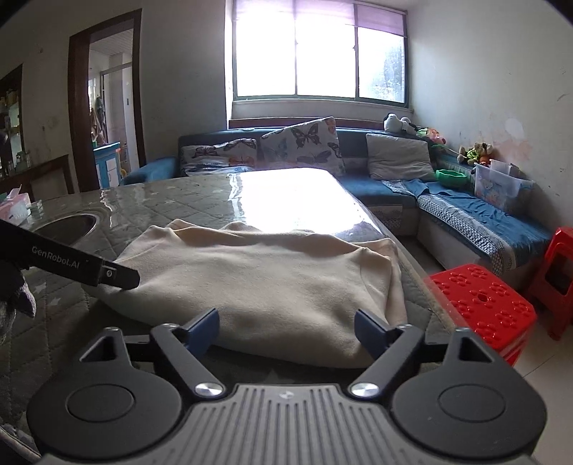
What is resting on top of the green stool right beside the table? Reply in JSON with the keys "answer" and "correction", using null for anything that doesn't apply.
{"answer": null, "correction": "The stool right beside the table is red, not green, and nothing is seen resting on it."}

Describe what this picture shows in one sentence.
A black gripper is in front of a crumpled beige cloth on a dark, shiny table, in a room with a cushioned blue sofa under a window and red stools to the right.

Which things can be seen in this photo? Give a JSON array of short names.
["black gripper", "beige cloth", "table", "red stools", "sofa", "cushions", "window", "doorway", "stuffed toys", "plastic bin", "green container"]

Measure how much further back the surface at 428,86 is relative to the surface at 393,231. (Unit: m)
0.49 m

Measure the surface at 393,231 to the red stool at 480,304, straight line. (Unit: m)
1.27 m

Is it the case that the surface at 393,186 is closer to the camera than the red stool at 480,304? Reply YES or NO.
NO

